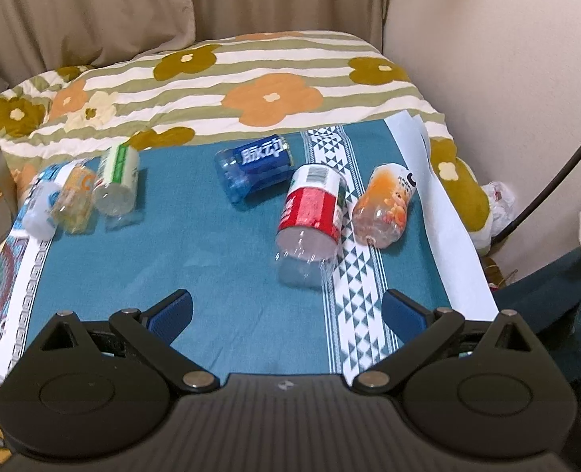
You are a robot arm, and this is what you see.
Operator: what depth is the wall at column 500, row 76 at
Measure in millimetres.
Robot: 553mm
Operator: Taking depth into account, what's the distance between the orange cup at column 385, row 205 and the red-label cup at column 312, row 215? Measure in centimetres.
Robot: 8cm
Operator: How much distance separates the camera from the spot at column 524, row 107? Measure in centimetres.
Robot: 51cm
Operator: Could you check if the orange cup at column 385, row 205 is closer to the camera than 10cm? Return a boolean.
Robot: false
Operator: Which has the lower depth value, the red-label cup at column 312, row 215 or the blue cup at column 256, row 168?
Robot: the red-label cup
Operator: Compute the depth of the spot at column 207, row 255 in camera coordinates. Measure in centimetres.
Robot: 33cm
